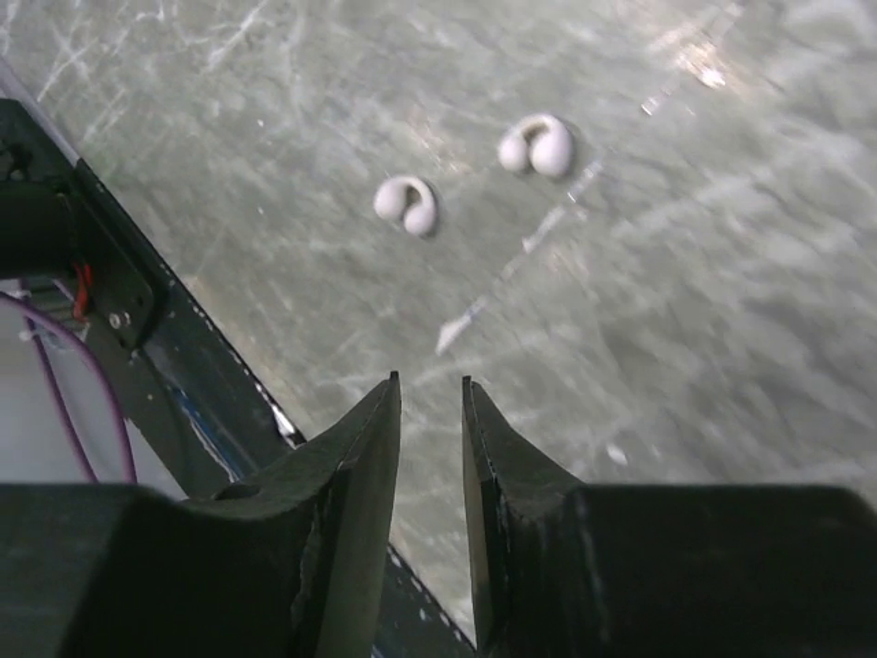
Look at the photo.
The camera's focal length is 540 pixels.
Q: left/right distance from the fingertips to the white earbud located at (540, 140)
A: My estimate is 1.5 in right.
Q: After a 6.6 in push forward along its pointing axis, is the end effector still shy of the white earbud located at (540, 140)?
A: No
